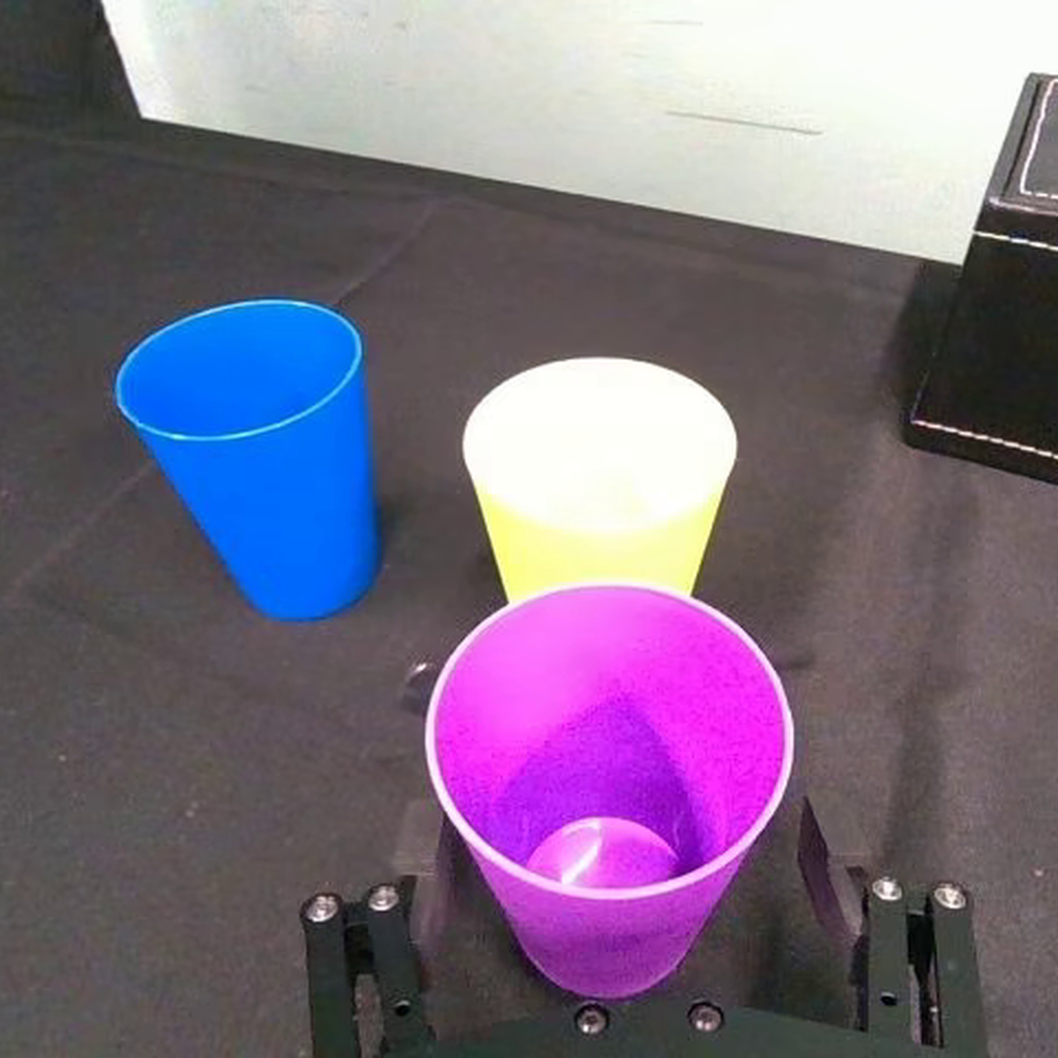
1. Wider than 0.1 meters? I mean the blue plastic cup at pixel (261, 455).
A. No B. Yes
A
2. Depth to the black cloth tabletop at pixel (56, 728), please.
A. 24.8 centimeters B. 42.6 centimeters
A
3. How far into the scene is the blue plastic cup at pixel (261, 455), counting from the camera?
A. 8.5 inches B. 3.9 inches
A
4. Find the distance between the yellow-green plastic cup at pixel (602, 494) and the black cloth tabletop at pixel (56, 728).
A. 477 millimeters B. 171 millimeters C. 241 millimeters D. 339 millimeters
B
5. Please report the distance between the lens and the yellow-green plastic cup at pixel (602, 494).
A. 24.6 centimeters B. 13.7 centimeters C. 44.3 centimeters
A
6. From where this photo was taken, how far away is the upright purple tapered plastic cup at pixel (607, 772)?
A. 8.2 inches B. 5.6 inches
A
